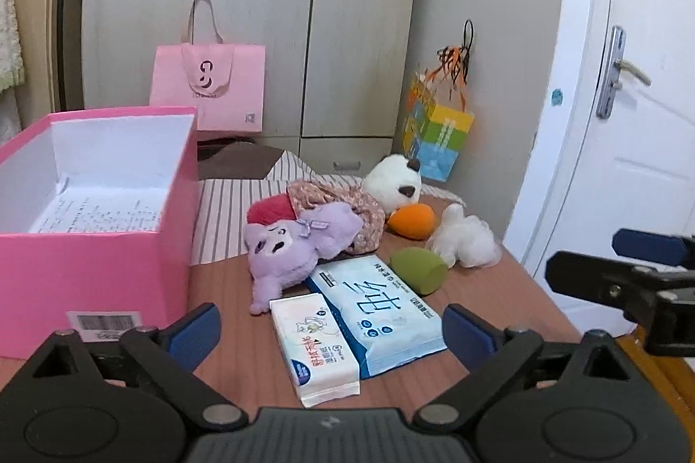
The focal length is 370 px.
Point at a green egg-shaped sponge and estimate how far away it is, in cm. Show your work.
Pixel: (418, 267)
Opposite edges: (401, 249), (439, 286)
Size in pixels = sqrt((439 - 401)**2 + (286 - 249)**2) = 53 px
Actual size ~ 5.0 cm
Distance = focal length * actual size / size in pixels = 370 * 5.0 / 53 = 34.9 cm
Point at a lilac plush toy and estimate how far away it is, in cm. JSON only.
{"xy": [284, 251], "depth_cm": 29.8}
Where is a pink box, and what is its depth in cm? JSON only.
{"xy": [72, 258], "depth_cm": 16.0}
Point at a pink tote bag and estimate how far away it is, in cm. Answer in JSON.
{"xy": [218, 77], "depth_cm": 92.2}
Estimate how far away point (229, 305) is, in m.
0.29
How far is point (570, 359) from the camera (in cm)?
7.4
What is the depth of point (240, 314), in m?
0.28
